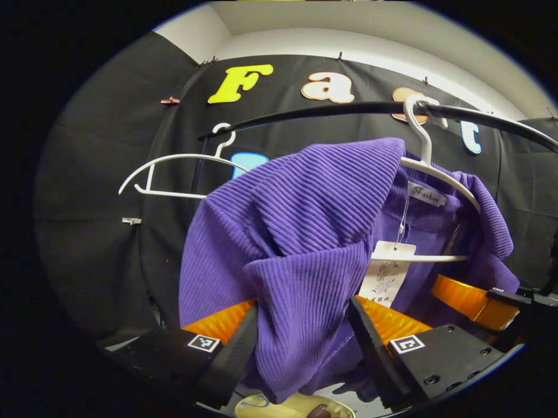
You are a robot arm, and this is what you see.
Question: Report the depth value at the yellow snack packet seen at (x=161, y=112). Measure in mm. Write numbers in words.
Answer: yellow snack packet not visible

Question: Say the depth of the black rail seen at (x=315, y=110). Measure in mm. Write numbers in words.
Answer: one hundred eighty-eight millimetres

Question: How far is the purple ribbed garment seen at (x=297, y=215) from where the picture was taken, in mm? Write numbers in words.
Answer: one hundred three millimetres

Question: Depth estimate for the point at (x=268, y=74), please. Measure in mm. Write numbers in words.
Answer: six hundred eighty-three millimetres

